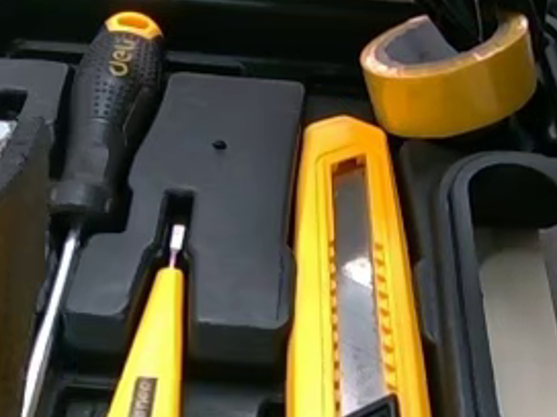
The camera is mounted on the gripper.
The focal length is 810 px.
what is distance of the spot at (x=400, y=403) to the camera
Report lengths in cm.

16.0 centimeters

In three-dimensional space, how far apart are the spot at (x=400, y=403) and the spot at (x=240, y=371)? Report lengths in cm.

3.6 centimeters

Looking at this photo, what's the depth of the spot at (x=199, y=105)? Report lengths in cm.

22.8 centimeters

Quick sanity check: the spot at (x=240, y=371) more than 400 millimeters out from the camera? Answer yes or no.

No

